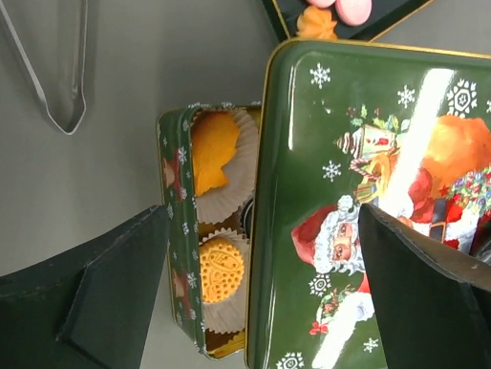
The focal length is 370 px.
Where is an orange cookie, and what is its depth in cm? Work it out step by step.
Pixel: (222, 263)
Edges: (220, 238), (224, 299)
Apparent size = sqrt((224 - 220)**2 + (299 - 238)**2) = 61 px
Physical size ~ 4.9 cm
Distance = focal length * physical size / apparent size = 370 * 4.9 / 61 = 29.7 cm
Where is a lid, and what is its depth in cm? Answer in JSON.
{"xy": [437, 137], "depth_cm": 17.1}
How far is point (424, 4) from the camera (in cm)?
39.8
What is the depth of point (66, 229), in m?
0.241
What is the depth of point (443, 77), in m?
0.164
